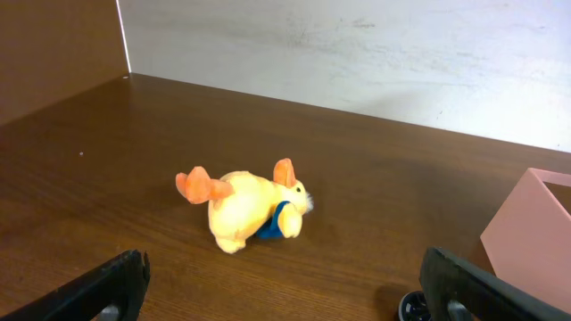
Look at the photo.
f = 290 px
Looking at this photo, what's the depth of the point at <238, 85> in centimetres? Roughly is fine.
~64 centimetres
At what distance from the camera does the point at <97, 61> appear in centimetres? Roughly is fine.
~60 centimetres
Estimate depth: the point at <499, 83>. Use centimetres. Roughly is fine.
~51 centimetres
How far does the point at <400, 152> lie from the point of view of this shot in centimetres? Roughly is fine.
~49 centimetres
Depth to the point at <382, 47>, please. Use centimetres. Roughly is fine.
~53 centimetres
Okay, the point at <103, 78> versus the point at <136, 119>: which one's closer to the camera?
the point at <136, 119>
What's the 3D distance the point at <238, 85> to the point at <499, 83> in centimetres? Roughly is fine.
~51 centimetres
